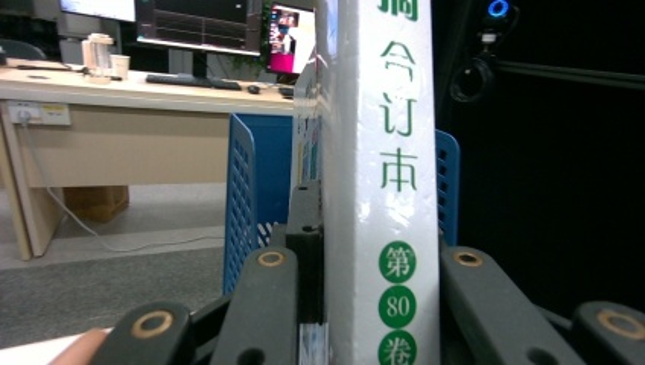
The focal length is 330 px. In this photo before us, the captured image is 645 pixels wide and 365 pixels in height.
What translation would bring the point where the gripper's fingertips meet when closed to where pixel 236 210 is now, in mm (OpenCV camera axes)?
(-97, 21, 224)

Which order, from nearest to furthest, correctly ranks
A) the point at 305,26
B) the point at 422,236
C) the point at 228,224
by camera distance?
1. the point at 422,236
2. the point at 228,224
3. the point at 305,26

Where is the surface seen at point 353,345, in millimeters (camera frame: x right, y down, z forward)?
(6, 33, 66)

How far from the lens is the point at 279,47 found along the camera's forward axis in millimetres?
1821

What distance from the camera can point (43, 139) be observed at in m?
1.225

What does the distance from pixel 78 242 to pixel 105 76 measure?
0.769 m

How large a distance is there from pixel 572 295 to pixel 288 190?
1.177m

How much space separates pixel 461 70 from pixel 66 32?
14.163ft

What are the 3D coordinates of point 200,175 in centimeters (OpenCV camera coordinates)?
(-56.9, -3.5, 154.2)

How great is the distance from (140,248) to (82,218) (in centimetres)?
40.4

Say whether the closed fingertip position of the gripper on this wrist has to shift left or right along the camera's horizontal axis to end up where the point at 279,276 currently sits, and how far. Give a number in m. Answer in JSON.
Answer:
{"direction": "left", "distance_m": 0.019}

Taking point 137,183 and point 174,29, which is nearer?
point 137,183

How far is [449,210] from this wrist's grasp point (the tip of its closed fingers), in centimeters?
32.5

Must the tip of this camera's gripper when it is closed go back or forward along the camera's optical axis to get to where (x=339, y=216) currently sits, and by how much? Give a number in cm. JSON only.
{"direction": "back", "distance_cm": 4.2}

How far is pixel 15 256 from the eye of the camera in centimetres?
137.8

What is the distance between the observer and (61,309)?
3.855ft

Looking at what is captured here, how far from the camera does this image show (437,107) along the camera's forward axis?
1425 millimetres

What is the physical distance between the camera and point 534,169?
118.4 cm

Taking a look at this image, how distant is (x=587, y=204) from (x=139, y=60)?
411.0 cm

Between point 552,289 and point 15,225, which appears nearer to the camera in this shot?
point 552,289

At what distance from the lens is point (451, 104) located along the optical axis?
1410mm

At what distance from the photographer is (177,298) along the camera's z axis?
51.75 inches

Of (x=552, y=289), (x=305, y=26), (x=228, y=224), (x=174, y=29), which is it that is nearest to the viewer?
(x=228, y=224)

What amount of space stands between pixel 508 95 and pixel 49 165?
1789 mm

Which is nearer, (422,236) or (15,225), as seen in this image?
(422,236)

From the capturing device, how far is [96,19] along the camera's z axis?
3.593 meters

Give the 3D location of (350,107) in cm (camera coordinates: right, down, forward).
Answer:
(0.6, -1.7, 7.2)
